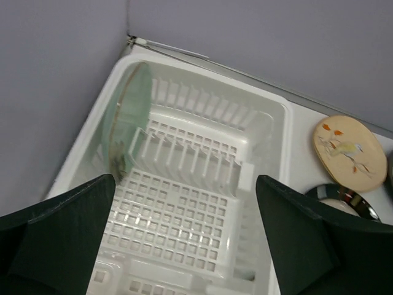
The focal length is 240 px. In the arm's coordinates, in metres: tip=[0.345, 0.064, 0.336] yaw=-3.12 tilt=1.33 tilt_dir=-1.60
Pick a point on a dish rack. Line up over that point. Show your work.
Dish rack: pixel (270, 123)
Spot straight below the gripper: (150, 232)
Offset right in the image ~ 0.202 m
Offset up in the image ~ 0.195 m
Image right, in the arm's axes = (cos(yaw), sin(yaw)) = (cos(-3.12), sin(-3.12)) = (-1.000, -0.022)
Image up, in the arm's axes = (-sin(yaw), cos(yaw)) = (0.022, -1.000)
Move = offset right * image right + offset up * image up = 0.202 * (-1.000, -0.022) + 0.195 * (0.022, -1.000) = (-0.198, -0.199) m
Target = tip + move = (0.345, 0.064) + (-0.198, -0.199) = (0.147, -0.135) m
Length of the move = sqrt((-0.198)**2 + (-0.199)**2) = 0.281 m
Lined up already (within 0.02 m)? 0.281 >= 0.02, so no
